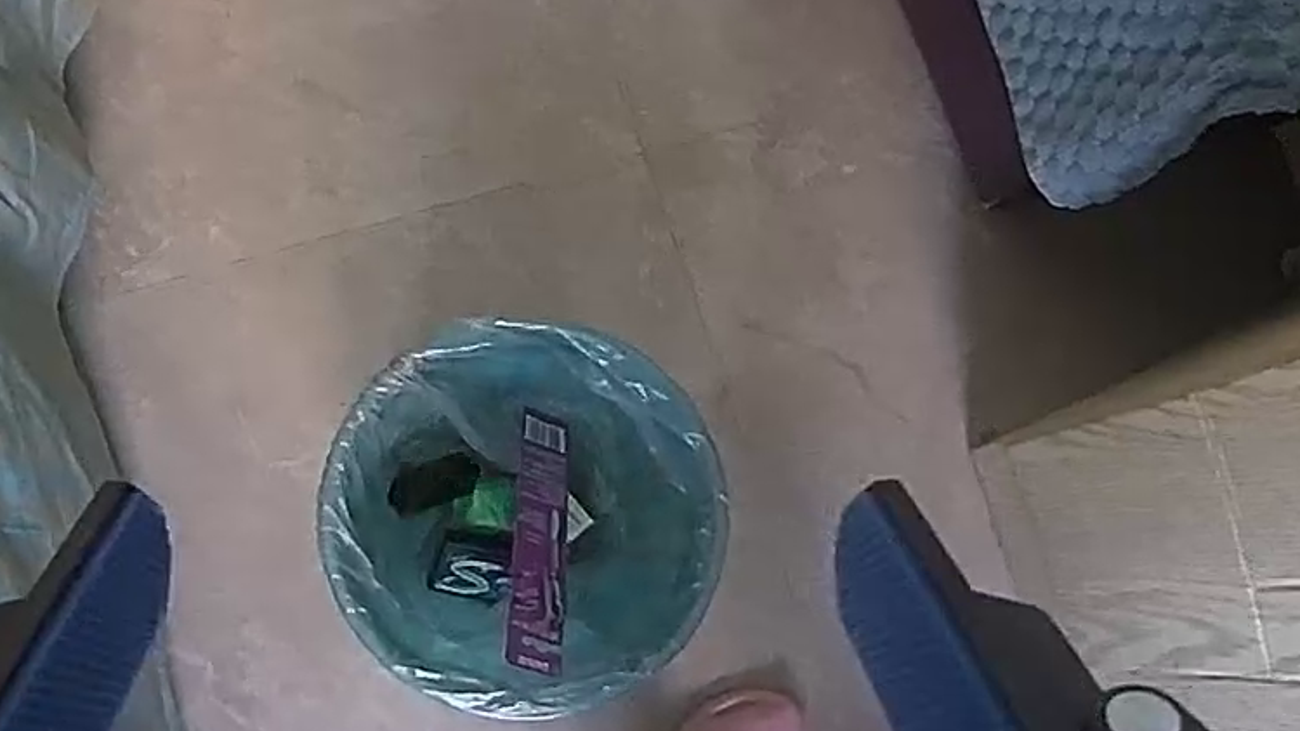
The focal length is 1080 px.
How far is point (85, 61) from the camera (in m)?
0.973
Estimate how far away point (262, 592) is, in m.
0.842
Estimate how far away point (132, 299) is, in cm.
90.8
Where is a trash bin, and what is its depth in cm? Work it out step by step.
Location: (493, 360)
Edges: (497, 715), (547, 326)
Apparent size = √((547 − 497)² + (715 − 326)²) = 392 px
True size ≈ 23.7 cm
Depth = focal length × true size / apparent size = 1080 × 23.7 / 392 = 65.3 cm
